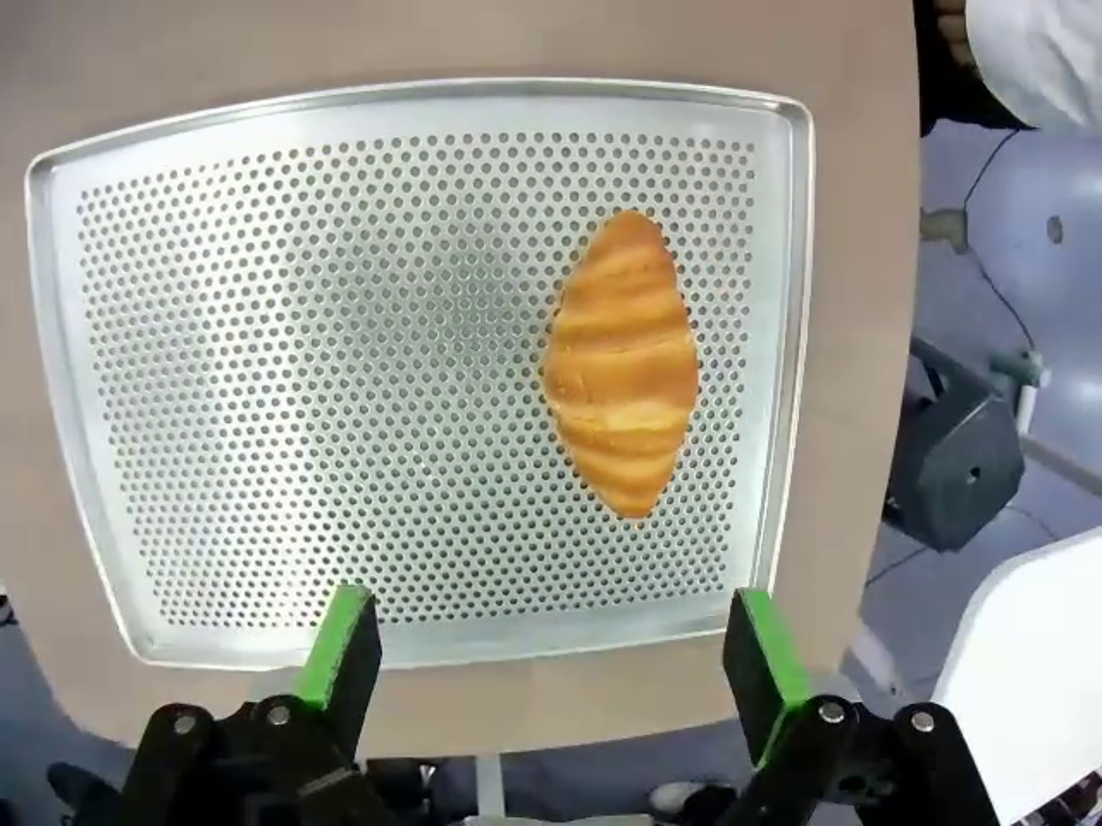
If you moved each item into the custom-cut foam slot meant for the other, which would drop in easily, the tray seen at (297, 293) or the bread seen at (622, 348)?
The bread

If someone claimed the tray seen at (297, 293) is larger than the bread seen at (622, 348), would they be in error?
No

